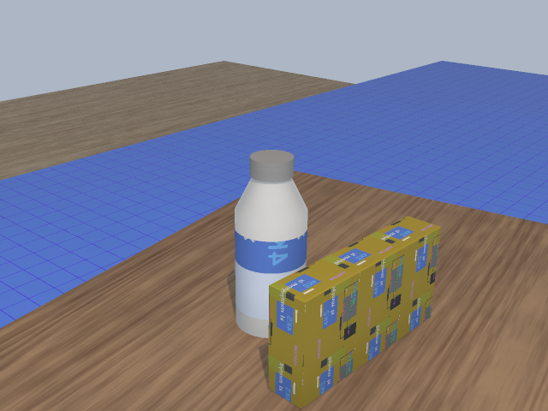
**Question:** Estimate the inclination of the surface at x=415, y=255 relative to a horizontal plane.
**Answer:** 90°

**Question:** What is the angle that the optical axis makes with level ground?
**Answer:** 22°

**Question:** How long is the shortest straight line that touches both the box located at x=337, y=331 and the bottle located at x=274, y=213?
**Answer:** 1.2 inches

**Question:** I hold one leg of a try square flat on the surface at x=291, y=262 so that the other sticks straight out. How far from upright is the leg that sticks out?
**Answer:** 90°

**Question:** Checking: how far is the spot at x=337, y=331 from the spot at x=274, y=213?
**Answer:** 3.5 inches

